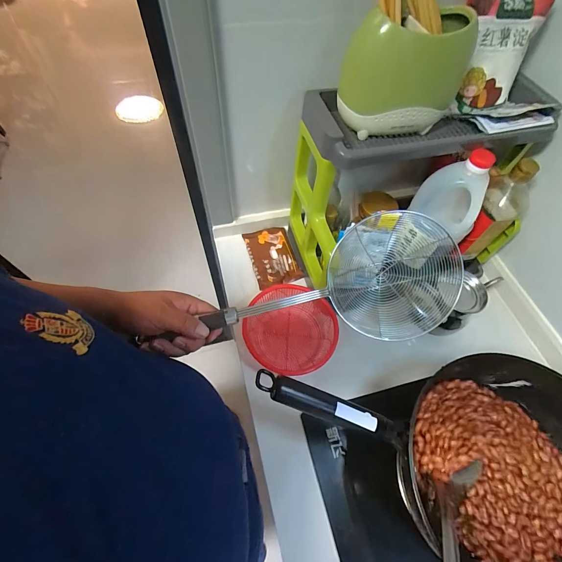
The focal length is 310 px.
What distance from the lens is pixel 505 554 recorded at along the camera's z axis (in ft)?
1.313

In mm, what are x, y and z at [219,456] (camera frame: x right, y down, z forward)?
(-71, 202, 354)

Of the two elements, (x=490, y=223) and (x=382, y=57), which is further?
(x=490, y=223)

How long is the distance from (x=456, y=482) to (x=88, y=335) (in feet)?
1.577

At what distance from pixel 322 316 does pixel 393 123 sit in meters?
0.349

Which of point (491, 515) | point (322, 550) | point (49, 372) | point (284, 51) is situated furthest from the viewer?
point (284, 51)

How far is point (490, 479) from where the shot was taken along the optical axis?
1.447 ft

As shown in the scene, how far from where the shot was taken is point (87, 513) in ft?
0.986

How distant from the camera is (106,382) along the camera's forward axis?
13.63 inches

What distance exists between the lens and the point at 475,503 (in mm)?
430

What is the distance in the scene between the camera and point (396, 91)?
49.0 cm

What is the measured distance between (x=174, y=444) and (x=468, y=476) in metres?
0.400

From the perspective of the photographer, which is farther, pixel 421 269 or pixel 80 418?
pixel 421 269

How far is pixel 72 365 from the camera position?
1.097 feet

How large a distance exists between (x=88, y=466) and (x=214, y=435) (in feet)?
0.424

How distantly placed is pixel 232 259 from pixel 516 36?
635 mm

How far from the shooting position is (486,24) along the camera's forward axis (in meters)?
0.438

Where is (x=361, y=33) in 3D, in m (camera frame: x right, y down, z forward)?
(0.105, -0.322, 0.400)

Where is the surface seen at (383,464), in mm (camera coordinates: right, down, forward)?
(164, 296, 496)

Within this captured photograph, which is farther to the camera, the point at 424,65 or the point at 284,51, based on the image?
the point at 284,51

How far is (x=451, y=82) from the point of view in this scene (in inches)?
18.02

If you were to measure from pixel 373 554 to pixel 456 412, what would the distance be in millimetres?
246

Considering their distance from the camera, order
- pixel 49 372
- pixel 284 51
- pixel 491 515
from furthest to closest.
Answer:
pixel 284 51
pixel 491 515
pixel 49 372
